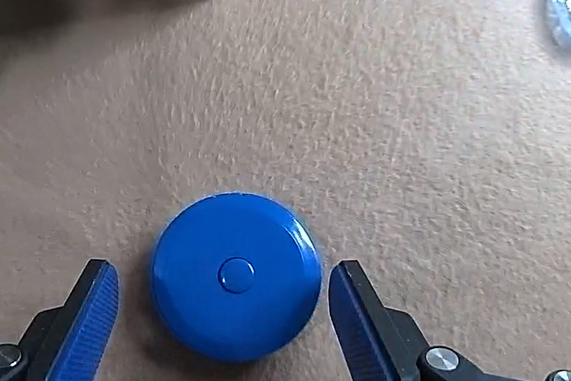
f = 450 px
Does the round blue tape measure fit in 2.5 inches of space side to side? Yes.
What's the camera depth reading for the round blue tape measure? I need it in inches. 4.5 inches.
